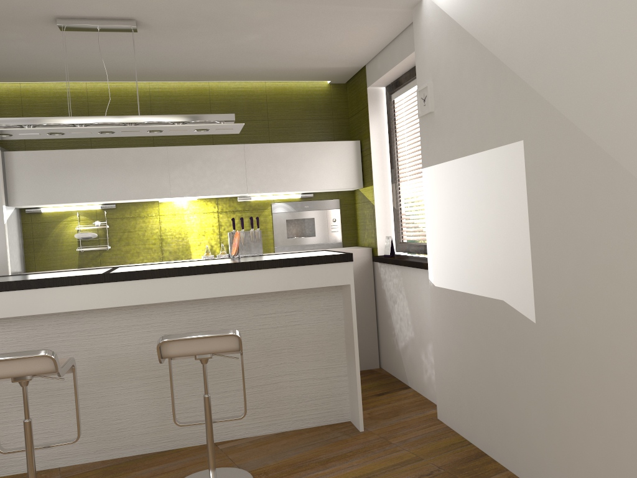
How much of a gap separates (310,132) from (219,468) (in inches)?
126

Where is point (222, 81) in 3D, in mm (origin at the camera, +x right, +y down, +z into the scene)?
(-880, -1438, 5050)

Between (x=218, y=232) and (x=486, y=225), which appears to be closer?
(x=486, y=225)

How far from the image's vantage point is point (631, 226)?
77.0 inches

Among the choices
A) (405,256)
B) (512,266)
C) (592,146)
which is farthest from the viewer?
(405,256)

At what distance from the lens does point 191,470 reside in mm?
3091

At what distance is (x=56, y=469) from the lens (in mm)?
3231

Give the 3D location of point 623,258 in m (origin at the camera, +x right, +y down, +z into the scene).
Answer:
(1.11, 0.07, 2.00)

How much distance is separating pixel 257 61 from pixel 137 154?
4.09ft

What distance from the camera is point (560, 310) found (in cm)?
236

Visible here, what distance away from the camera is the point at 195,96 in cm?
499

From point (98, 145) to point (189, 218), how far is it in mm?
995

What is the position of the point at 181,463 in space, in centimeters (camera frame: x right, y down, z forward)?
(-80, 130, 320)

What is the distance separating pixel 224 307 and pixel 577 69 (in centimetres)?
236

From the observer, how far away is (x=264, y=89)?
16.9ft

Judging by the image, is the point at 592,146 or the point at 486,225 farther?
the point at 486,225

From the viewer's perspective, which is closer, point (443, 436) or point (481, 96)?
point (481, 96)

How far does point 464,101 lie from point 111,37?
2.36m

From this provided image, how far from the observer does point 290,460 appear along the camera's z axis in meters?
3.14

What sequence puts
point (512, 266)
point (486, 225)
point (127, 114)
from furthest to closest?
point (127, 114) → point (486, 225) → point (512, 266)

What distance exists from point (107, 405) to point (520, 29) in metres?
3.04

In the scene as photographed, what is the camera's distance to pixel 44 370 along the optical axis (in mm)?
2511

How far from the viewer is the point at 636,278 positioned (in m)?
1.95
